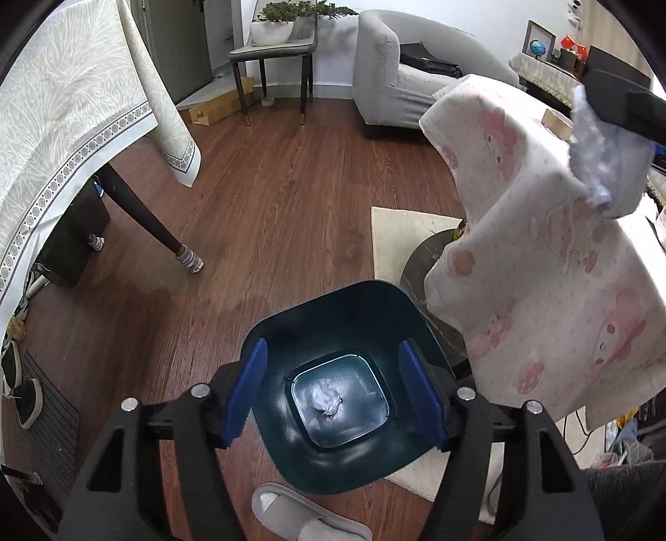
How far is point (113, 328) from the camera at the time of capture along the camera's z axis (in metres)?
0.537

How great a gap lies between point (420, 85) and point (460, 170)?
854mm

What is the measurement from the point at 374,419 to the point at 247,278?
459 millimetres

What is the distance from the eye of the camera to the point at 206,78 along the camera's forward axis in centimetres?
175.9

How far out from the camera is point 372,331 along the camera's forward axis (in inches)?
18.18

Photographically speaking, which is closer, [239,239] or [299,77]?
[239,239]

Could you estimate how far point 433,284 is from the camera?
243 millimetres

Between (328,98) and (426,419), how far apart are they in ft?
5.796

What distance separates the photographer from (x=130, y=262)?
2.159 ft

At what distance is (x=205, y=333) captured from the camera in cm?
55.9

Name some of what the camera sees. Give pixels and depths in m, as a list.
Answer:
- grey upholstered armchair (400,83): 0.760 m

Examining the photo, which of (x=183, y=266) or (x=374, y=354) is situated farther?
(x=183, y=266)

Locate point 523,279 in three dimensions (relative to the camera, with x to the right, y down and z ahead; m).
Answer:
(0.154, 0.003, 0.162)

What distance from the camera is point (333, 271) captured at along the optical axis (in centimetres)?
66.7

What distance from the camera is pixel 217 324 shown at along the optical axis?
57.5 centimetres

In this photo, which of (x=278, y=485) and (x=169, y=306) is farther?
(x=169, y=306)

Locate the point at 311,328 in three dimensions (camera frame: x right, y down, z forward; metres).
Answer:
(-0.028, 0.079, 0.381)

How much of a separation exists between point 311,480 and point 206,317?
47.5 centimetres
